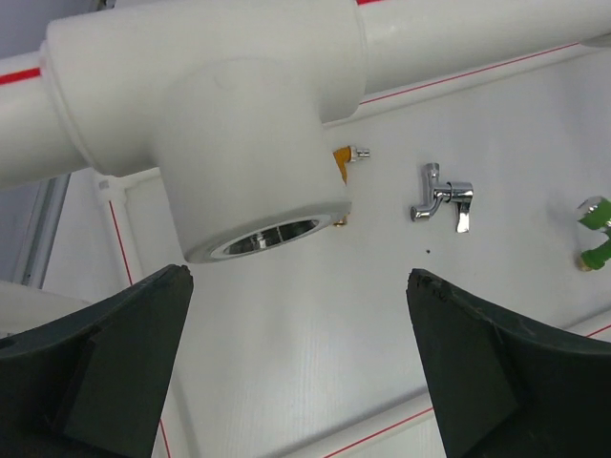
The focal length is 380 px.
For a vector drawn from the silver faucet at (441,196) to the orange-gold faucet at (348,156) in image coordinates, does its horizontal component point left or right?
Left
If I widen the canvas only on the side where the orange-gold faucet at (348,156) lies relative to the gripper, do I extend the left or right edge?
Right
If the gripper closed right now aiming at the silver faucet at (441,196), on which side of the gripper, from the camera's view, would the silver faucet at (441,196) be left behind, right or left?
Right
